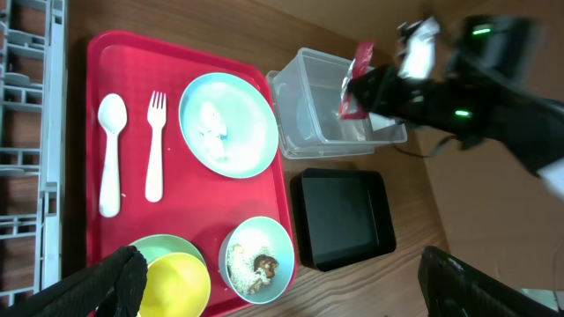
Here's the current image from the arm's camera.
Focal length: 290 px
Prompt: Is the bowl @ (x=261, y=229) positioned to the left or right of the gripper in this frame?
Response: Confirmed: left.

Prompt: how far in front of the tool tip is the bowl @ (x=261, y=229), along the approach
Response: 30.0 centimeters.

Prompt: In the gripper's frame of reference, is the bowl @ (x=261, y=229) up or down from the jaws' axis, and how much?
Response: Move the gripper 23.8 centimeters down.

